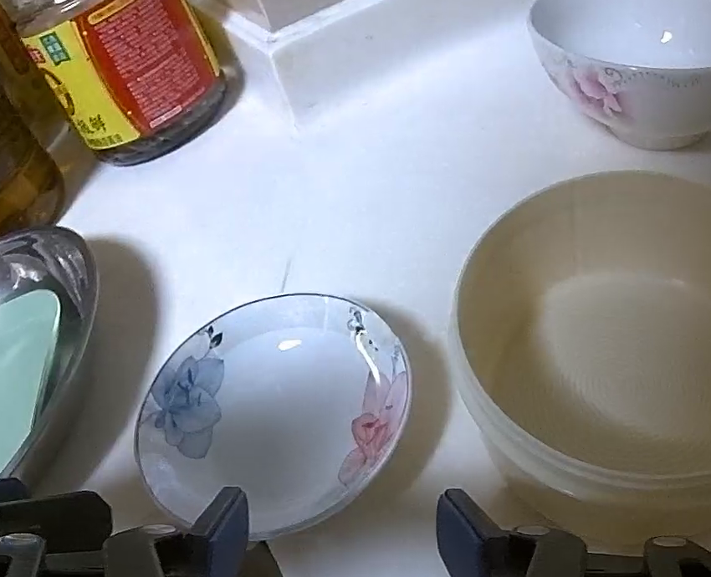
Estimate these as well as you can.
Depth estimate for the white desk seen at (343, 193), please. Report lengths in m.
0.322 metres
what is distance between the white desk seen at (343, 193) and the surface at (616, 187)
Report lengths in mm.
151 millimetres
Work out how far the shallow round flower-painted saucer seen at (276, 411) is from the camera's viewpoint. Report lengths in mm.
236 millimetres
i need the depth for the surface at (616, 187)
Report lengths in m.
0.207 metres
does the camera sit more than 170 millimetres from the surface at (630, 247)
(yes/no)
Yes
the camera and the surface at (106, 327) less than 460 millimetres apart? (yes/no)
Yes
